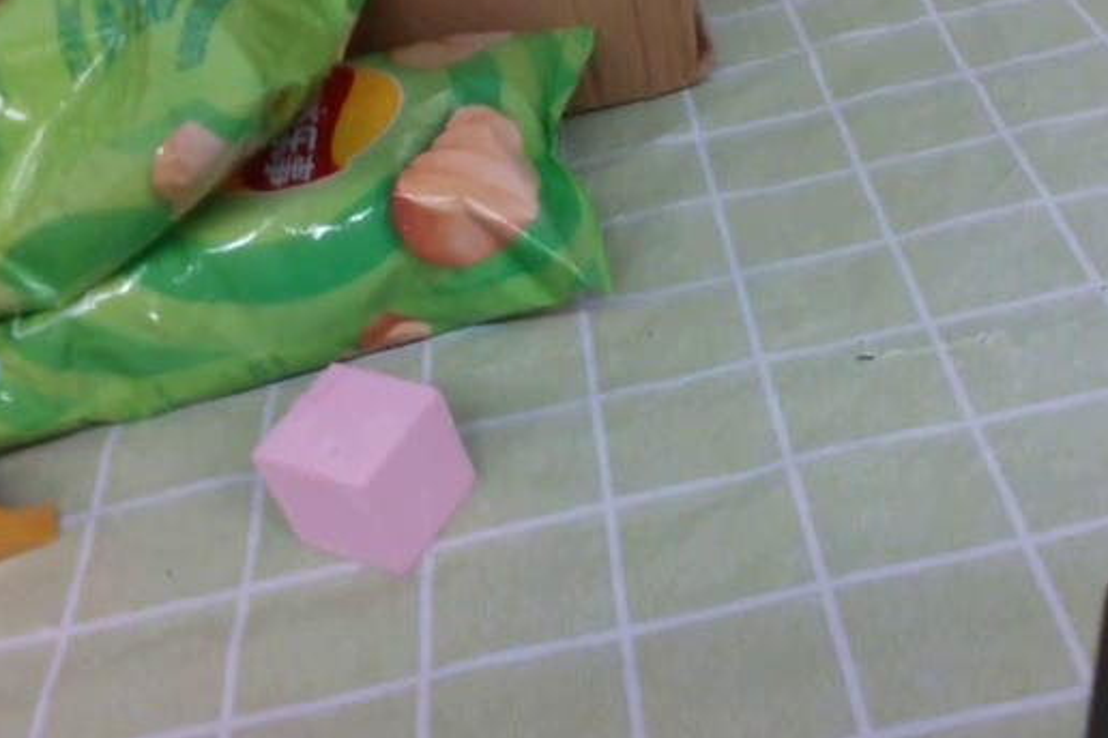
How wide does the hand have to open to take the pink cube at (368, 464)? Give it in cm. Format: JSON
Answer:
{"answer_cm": 4.9}
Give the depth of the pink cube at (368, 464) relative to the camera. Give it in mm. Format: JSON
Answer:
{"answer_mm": 312}
